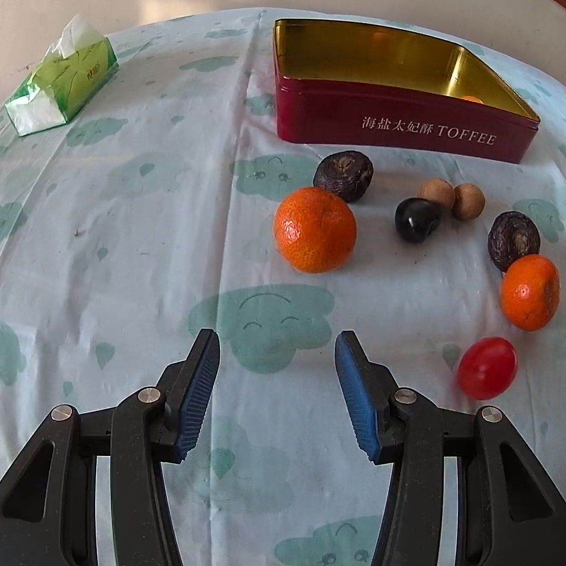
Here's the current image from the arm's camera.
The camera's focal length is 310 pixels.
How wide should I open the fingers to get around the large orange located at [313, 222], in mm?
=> Around 39 millimetres.
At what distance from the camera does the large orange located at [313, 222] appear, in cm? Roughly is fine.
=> Around 13 centimetres.
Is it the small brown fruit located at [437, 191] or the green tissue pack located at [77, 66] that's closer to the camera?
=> The small brown fruit.
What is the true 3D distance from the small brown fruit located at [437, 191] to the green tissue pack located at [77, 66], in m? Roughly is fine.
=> Around 0.37 metres.
